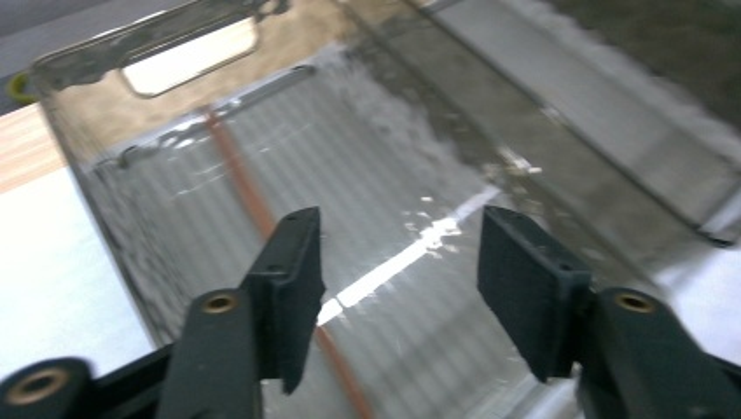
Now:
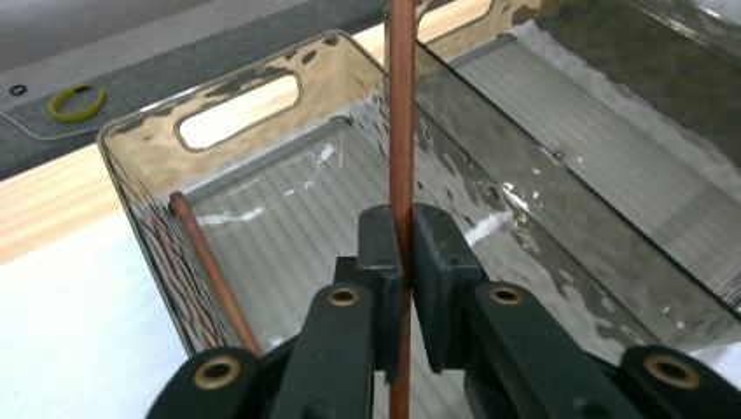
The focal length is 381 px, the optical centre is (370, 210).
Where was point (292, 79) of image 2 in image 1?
[249, 21]
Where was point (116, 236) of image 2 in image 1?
[64, 191]
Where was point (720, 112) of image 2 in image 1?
[687, 50]
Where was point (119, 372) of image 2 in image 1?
[68, 327]
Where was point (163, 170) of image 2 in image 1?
[110, 117]
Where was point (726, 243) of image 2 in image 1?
[692, 183]
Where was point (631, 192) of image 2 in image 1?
[601, 137]
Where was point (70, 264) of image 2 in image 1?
[13, 220]
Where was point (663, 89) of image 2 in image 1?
[632, 31]
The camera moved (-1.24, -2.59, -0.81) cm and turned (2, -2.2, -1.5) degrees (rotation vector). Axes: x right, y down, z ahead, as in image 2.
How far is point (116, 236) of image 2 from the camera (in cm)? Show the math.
In image 1: (64, 191)
Lens distortion: small
Without the rotation = (64, 191) rotated by (-2, 2.2, 1.5) degrees = (88, 197)
Parallax in y = 197 - 236 = -39 px
Pixels from centre = 197 - 210 = -13 px
Depth = (focal length · move down - pixels from centre · move ahead) / parallax = (381 · (-2.59) - (-13) · (-0.81)) / (-39) = (-986.79 - 10.53) / (-39) = -997.32 / (-39) = 25.6 cm
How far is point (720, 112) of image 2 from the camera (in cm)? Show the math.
In image 1: (687, 50)
Lens distortion: small
Without the rotation = (687, 50) rotated by (-2, 2.2, 1.5) degrees = (712, 69)
Parallax in y = 69 - 112 = -43 px
Pixels from centre = 69 - 210 = -141 px
Depth = (focal length · move down - pixels from centre · move ahead) / parallax = (381 · (-2.59) - (-141) · (-0.81)) / (-43) = (-986.79 - 114.21) / (-43) = -1101 / (-43) = 25.6 cm
